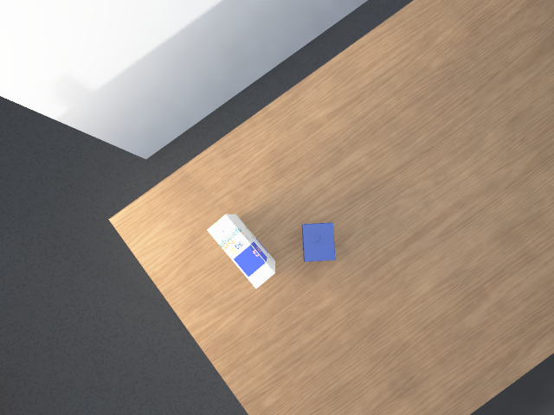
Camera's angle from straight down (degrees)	1
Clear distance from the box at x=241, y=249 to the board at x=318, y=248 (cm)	5.0
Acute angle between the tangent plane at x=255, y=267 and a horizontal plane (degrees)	0
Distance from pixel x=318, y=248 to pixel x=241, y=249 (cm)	18.4
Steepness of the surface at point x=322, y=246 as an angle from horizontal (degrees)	1
